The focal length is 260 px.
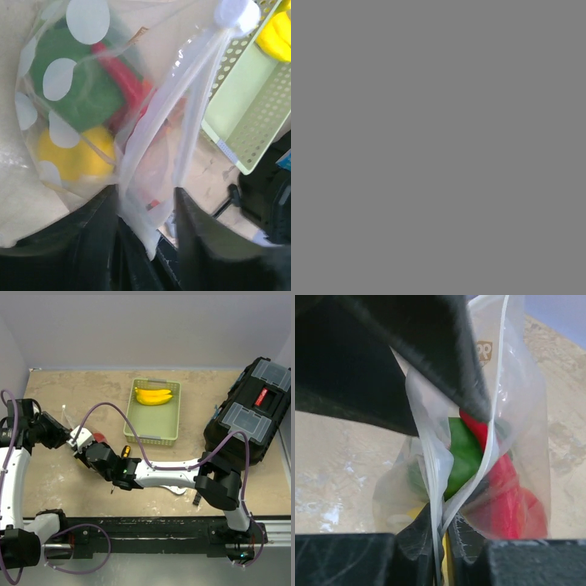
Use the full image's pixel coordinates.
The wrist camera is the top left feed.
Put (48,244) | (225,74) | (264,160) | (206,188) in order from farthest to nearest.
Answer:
(264,160) → (206,188) → (225,74) → (48,244)

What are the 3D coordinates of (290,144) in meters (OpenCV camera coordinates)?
(0.363, -0.002, 0.633)

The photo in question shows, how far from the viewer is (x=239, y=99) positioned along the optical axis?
51.2 cm

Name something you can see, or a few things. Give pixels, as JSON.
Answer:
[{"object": "zip-top bag", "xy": [81, 36]}, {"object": "zipper", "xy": [195, 67]}]

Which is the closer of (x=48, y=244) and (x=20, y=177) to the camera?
(x=48, y=244)

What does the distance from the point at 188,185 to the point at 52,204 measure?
0.881ft

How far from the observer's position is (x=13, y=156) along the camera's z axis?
12.24 inches

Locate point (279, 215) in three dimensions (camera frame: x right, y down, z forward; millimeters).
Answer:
(293, 153, 555)

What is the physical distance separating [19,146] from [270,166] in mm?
516

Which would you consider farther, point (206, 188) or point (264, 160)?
point (264, 160)

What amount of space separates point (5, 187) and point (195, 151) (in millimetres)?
323

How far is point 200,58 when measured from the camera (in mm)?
108

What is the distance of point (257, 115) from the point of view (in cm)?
51.8

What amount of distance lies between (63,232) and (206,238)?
4.4 centimetres

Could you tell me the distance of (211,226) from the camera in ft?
0.281

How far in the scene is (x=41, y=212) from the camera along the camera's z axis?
0.361 metres

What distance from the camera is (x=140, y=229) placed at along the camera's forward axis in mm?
158

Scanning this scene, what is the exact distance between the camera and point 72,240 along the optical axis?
0.242 ft
